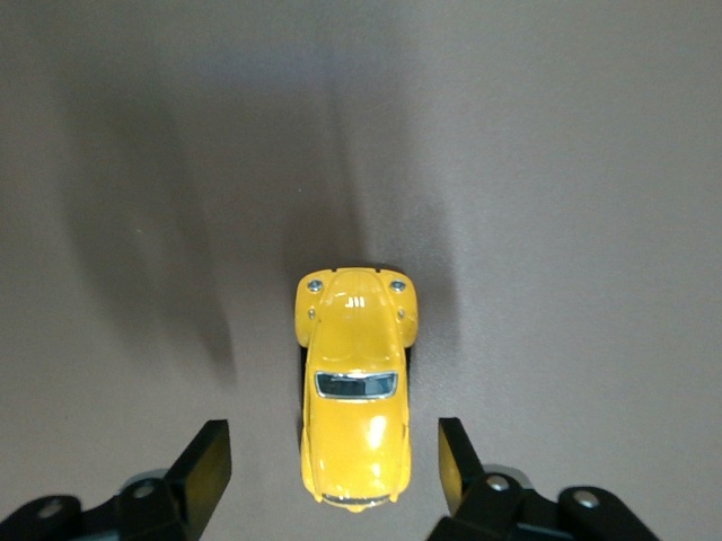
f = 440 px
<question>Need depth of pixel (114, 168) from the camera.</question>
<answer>Approx. 16.4 centimeters.</answer>
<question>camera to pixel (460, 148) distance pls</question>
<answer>Approx. 16.6 centimeters.</answer>
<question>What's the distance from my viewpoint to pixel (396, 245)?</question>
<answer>Approx. 17.4 centimeters.</answer>
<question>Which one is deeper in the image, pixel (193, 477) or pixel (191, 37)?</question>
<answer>Pixel (191, 37).</answer>
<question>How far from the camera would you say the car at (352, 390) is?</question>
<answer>Approx. 14.6 centimeters.</answer>
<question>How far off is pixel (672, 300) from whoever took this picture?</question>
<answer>Approx. 18.1 centimeters.</answer>
